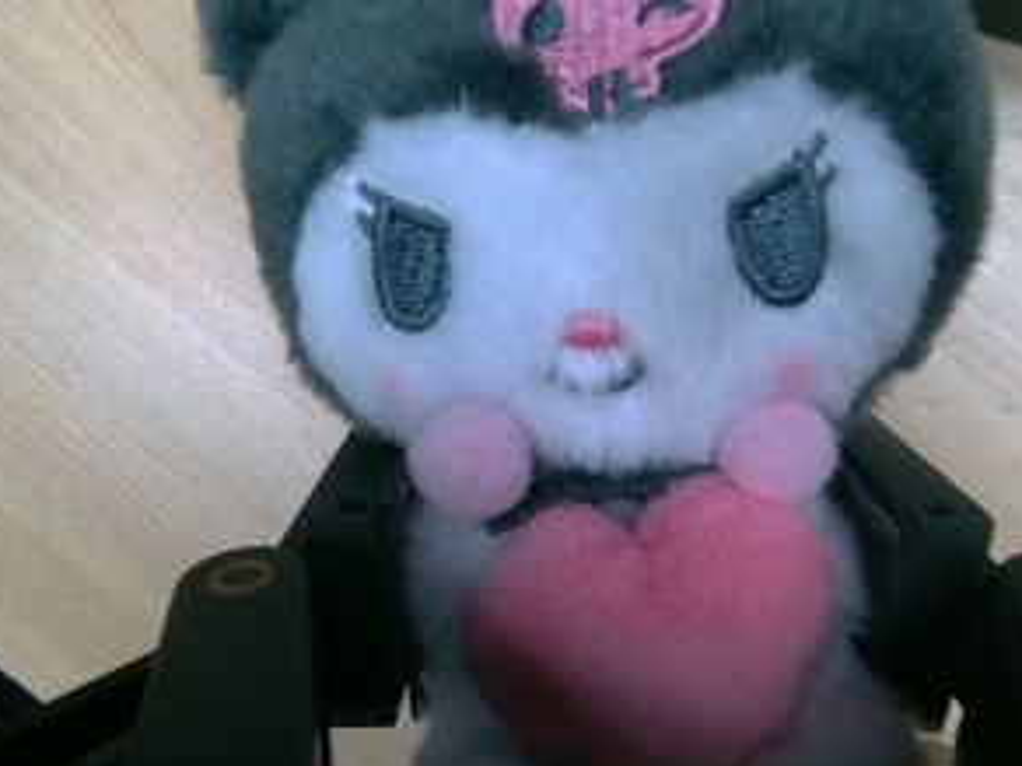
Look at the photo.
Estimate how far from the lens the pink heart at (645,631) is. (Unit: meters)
About 0.064 m.
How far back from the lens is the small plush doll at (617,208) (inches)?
About 2.5 in.
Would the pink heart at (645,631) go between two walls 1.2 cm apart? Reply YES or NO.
NO.
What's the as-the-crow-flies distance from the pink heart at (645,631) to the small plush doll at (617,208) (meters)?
About 0.035 m.
